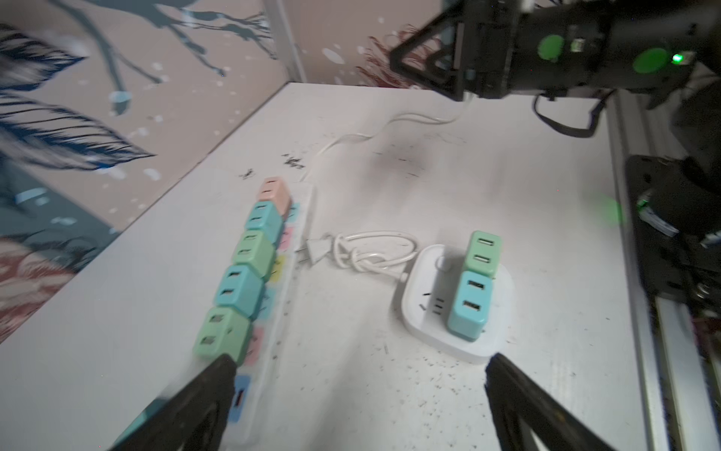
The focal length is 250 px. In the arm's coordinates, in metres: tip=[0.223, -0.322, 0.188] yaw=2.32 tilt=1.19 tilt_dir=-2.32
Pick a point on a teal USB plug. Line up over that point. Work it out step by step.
Teal USB plug: at (471, 303)
Where the gripper would land: (394, 418)
Offset right in the picture ≈ 0.075 m
Offset up in the picture ≈ 0.063 m
Picture right, in the arm's axes = (cos(yaw), sin(yaw)) = (cos(2.32), sin(2.32)) = (-0.681, 0.732)
Picture up, in the arm's axes = (-sin(yaw), cos(yaw)) = (-0.732, -0.681)
Move = offset right * picture right + offset up * picture up = 0.075 * (-0.681, 0.732) + 0.063 * (-0.732, -0.681) = (-0.097, 0.012) m
Target = tip + move = (0.223, -0.322) + (-0.097, 0.012) = (0.126, -0.310) m
Length of the move = sqrt((-0.097)^2 + 0.012^2) = 0.098 m
Lined up already (within 0.02 m)? 0.098 >= 0.02, so no
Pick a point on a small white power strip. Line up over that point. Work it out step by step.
Small white power strip: at (429, 293)
Where the gripper would land: (394, 418)
Offset right in the picture ≈ 0.048 m
Offset up in the picture ≈ 0.093 m
Picture right, in the arm's axes = (cos(yaw), sin(yaw)) = (cos(2.32), sin(2.32)) = (-0.681, 0.732)
Picture up, in the arm's axes = (-sin(yaw), cos(yaw)) = (-0.732, -0.681)
Move = offset right * picture right + offset up * picture up = 0.048 * (-0.681, 0.732) + 0.093 * (-0.732, -0.681) = (-0.101, -0.028) m
Target = tip + move = (0.223, -0.322) + (-0.101, -0.028) = (0.122, -0.350) m
Length of the move = sqrt((-0.101)^2 + (-0.028)^2) = 0.105 m
Lined up already (within 0.02 m)? 0.105 >= 0.02, so no
